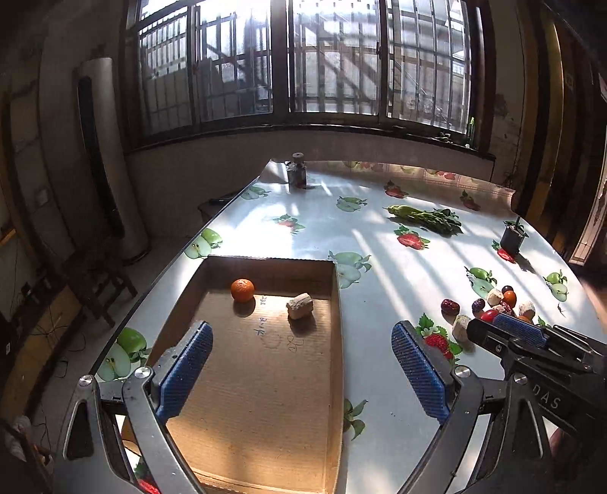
- In this wrist-camera image, is the cardboard tray seen at (260,422) farther from the camera than the beige chunk seen at (300,306) or closer to it?
- closer
- Look at the orange seen at (243,290). Is the cardboard tray seen at (260,422) farther from the camera than that, or closer?
- closer
- Vertically in the frame, which direction is the cardboard tray seen at (260,422) from the beige chunk seen at (300,306): down or up?
- down
- Relative to the photo, should the orange seen at (243,290) be pushed down or up so it arrives at the cardboard tray seen at (260,422)?
- down
